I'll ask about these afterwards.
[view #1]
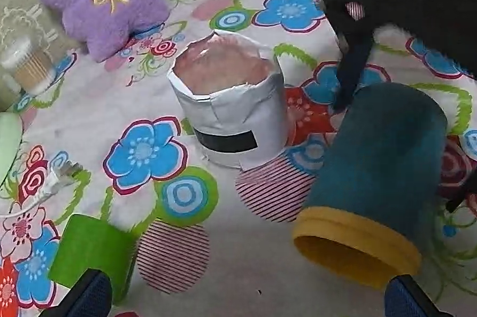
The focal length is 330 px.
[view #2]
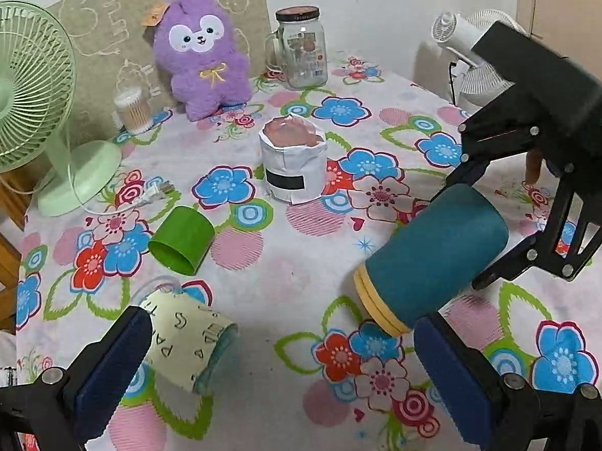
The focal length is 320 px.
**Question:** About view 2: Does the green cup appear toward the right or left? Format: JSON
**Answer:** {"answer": "left"}

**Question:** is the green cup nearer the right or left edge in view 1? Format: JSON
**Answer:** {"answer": "left"}

